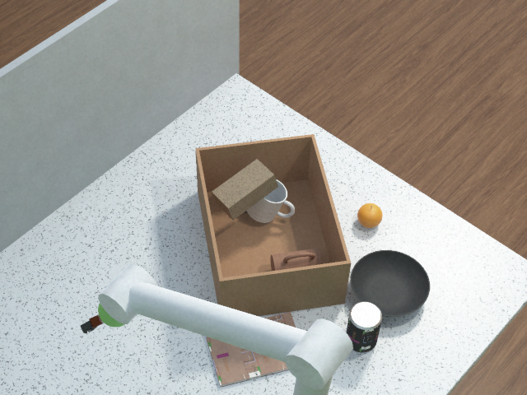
range to the mug @ (271, 206) - 2.38m.
3D distance between the box @ (244, 189) and point (52, 311) - 0.54m.
nearest to cam (point (321, 89)|the bowl @ (390, 282)) - The bowl @ (390, 282).
point (479, 161)/point (279, 280) closer to camera - Point (279, 280).
